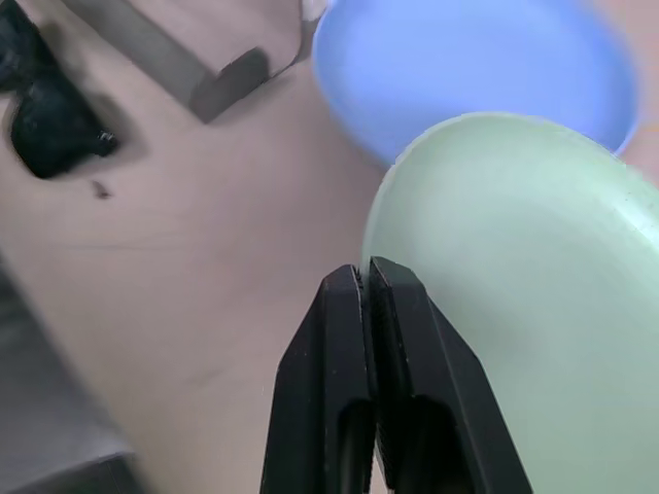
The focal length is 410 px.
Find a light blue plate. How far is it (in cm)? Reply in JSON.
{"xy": [404, 66], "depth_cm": 25.6}
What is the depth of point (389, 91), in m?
0.246
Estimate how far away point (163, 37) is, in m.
0.247
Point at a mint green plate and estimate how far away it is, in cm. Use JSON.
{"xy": [527, 231], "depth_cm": 15.6}
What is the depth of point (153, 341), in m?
0.191
